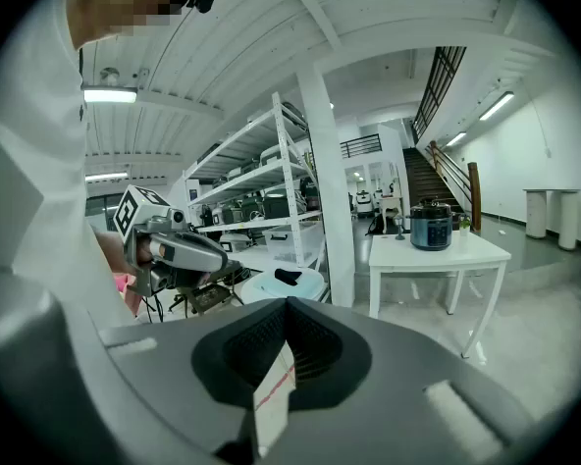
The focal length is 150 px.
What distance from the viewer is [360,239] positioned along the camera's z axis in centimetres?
313.9

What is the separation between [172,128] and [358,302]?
397.0 centimetres

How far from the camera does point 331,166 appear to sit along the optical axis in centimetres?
129.0

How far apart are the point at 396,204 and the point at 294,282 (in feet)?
10.03

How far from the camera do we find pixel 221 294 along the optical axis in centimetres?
148.5

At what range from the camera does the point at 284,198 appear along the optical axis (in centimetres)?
123.0

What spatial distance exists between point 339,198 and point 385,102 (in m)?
7.14

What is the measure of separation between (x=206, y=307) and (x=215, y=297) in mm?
155

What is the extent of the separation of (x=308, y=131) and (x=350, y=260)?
1417mm

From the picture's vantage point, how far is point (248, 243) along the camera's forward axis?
6.736ft

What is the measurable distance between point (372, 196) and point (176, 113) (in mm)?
6795

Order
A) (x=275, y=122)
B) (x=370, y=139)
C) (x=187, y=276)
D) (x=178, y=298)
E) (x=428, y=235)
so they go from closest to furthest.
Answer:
(x=187, y=276) < (x=428, y=235) < (x=275, y=122) < (x=178, y=298) < (x=370, y=139)

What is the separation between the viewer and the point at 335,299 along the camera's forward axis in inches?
59.29

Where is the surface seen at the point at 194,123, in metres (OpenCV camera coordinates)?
(-1.720, -1.951, 2.002)

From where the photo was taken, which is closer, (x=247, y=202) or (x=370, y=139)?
(x=247, y=202)

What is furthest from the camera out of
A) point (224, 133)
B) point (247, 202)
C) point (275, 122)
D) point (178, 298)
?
point (224, 133)

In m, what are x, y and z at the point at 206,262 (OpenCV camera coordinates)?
(-0.098, 0.036, 0.159)

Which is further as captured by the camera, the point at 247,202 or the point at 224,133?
the point at 224,133

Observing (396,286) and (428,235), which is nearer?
(428,235)

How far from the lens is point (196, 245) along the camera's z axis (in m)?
0.17

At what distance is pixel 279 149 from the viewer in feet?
3.94

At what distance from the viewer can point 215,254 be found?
166 mm

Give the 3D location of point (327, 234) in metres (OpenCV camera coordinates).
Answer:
(0.357, 0.024, 1.416)
